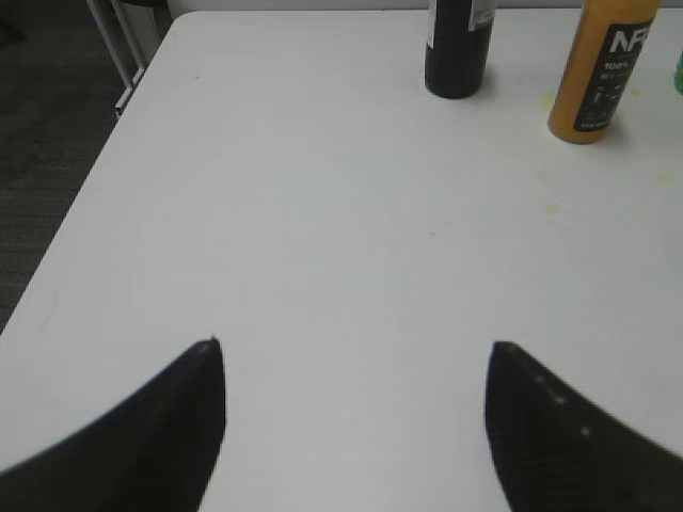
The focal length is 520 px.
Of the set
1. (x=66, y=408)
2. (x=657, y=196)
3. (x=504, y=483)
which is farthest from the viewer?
(x=657, y=196)

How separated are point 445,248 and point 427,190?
0.063m

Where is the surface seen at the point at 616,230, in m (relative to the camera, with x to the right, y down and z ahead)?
(0.213, -0.006, 0.411)

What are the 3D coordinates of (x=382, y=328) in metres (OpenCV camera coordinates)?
(0.028, 0.062, 0.363)

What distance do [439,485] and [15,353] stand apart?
11.50 inches

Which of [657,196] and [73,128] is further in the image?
[73,128]

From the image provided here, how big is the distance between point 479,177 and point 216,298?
24.1 cm

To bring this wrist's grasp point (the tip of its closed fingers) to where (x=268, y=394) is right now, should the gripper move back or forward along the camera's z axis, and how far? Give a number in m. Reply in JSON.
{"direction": "forward", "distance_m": 0.217}

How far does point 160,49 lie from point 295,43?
153 mm

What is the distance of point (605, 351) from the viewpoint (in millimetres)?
347

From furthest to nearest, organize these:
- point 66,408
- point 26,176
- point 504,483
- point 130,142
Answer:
point 26,176
point 130,142
point 66,408
point 504,483

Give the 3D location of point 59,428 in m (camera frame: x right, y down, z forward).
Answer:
(-0.175, 0.118, 0.329)

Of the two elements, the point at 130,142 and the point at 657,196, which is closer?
the point at 657,196

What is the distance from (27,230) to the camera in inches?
56.34

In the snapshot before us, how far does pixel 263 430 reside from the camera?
323mm

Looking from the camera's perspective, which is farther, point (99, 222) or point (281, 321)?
point (99, 222)

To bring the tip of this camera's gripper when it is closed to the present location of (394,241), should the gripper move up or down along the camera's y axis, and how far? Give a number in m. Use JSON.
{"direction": "up", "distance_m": 0.033}

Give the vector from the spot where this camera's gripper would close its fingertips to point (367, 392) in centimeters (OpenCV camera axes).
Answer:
(1.4, 6.3, 21.5)

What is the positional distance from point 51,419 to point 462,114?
41.7 cm

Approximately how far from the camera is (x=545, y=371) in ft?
0.337

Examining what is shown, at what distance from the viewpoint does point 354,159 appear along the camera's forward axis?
0.473 m

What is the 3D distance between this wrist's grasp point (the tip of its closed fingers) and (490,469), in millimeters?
224

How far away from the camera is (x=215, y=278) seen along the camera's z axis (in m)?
0.395

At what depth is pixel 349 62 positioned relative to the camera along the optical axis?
57.0cm

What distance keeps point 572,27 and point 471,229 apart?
0.333 meters

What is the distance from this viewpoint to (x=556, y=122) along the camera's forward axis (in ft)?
1.560

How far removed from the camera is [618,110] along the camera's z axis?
1.652 ft
